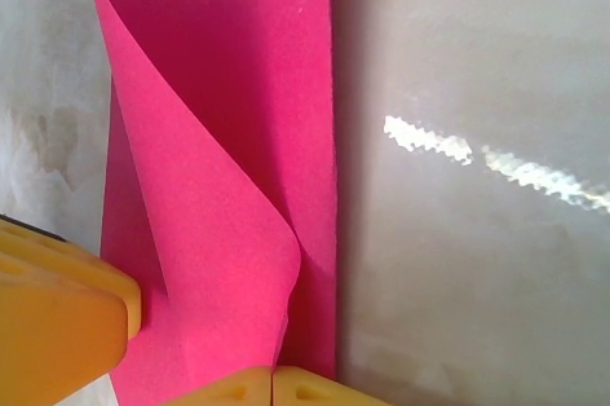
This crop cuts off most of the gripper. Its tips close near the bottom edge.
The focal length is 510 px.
The lateral and vertical move bringing the gripper in line with the paper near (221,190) is 1 cm left and 3 cm up.
